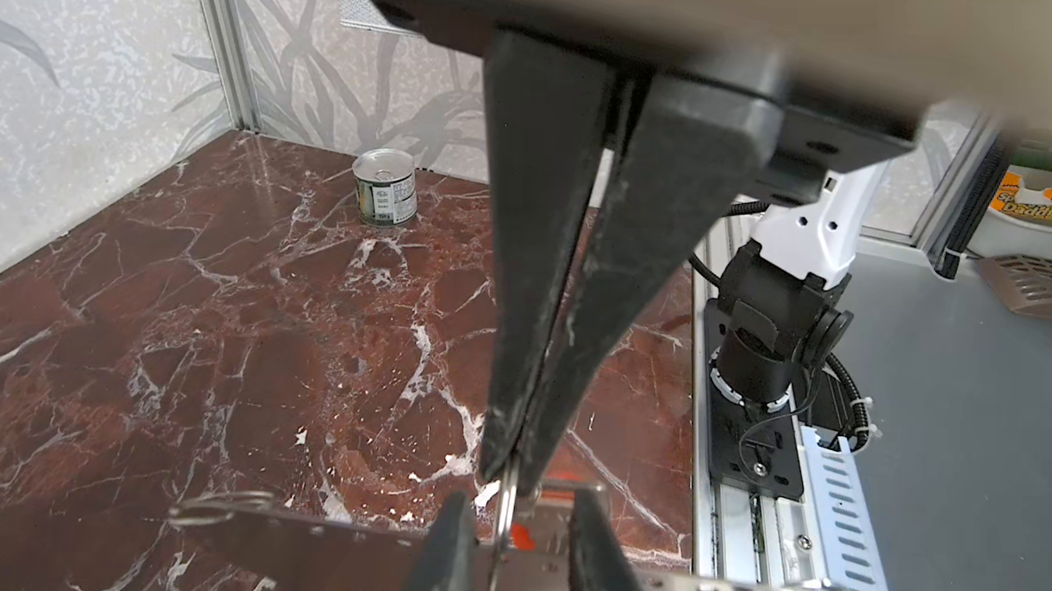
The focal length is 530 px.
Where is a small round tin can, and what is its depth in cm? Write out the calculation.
Pixel: (381, 168)
Edges: (382, 149), (386, 225)
Span in the image = √((386 - 382)² + (225 - 149)²) = 76 px
True span ≈ 9.0 cm
Distance = focal length × true span / span in the image = 530 × 9.0 / 76 = 62.8 cm
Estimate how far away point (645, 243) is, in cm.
8.4
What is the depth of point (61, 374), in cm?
45.6
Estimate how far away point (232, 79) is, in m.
0.83
